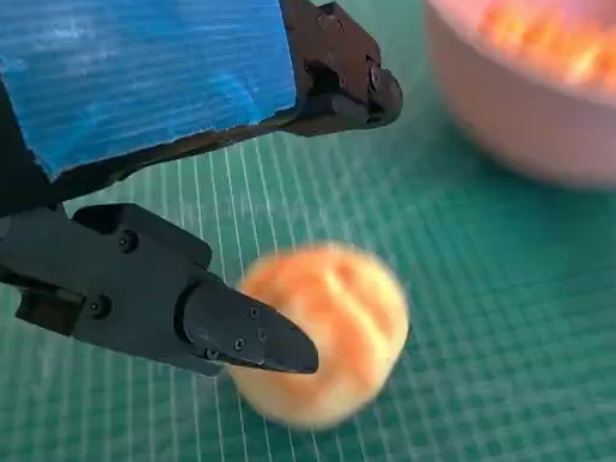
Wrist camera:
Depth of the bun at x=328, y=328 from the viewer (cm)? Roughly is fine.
roughly 16 cm
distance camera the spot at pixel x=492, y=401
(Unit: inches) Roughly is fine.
roughly 8 in
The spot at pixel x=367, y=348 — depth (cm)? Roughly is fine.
roughly 16 cm
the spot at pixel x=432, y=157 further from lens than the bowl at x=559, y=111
yes
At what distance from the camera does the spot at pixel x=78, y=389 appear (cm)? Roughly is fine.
roughly 21 cm
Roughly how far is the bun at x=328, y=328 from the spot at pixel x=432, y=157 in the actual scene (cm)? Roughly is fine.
roughly 16 cm
